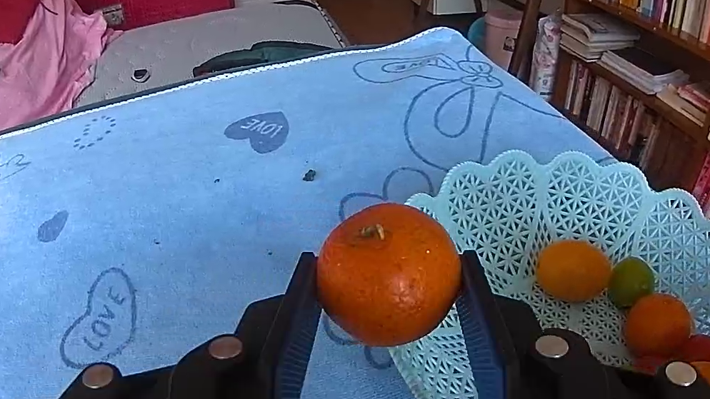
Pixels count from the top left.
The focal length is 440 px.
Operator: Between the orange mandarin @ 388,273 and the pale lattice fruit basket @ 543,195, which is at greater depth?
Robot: the pale lattice fruit basket
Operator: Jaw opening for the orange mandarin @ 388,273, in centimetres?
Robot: 3.6 cm
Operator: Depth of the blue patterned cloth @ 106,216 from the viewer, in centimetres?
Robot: 30.4 cm
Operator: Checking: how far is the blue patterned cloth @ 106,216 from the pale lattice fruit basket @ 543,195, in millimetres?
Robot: 332 mm
